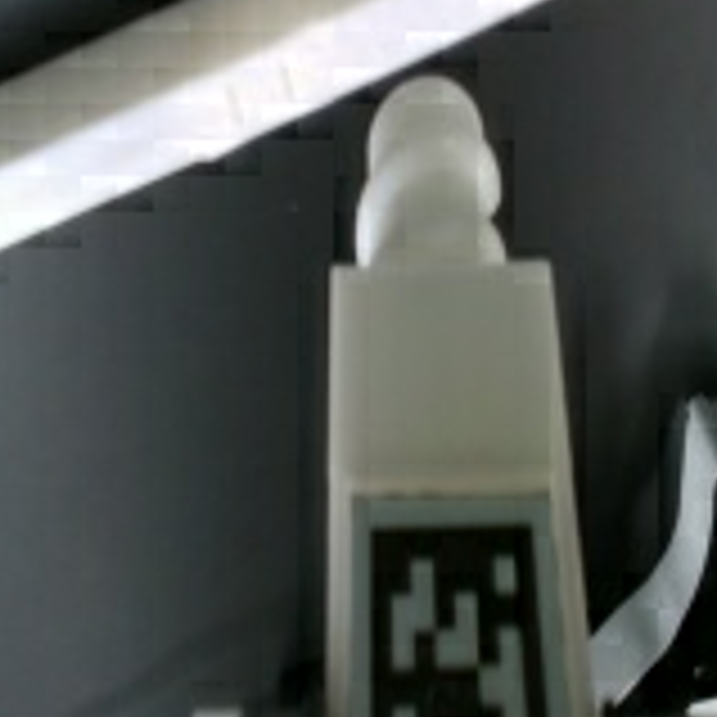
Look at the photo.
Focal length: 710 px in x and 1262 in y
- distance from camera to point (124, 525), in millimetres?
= 425
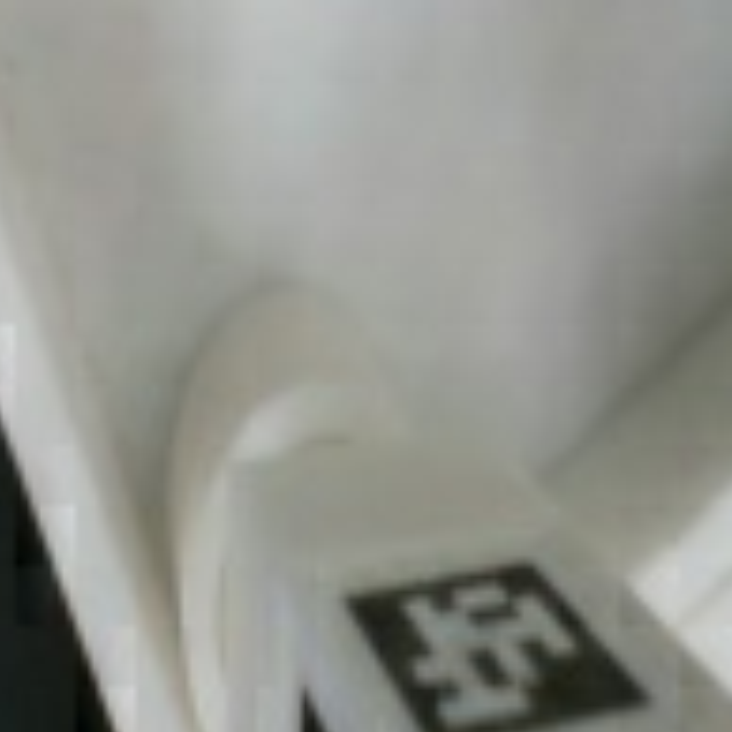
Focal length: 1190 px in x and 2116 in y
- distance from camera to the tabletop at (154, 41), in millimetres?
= 154
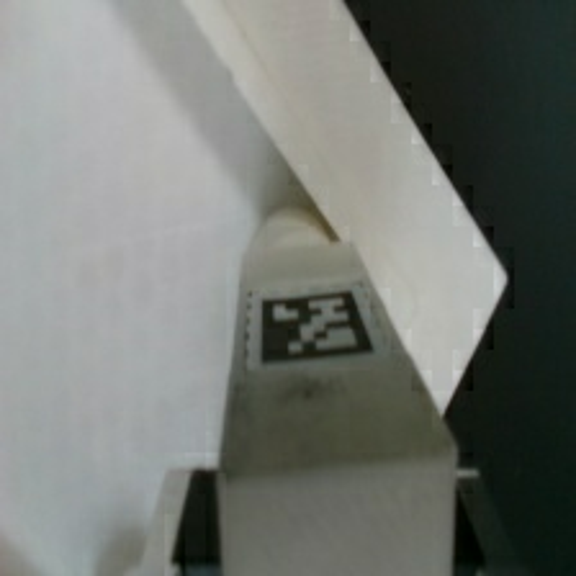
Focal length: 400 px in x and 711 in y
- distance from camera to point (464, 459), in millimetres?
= 165
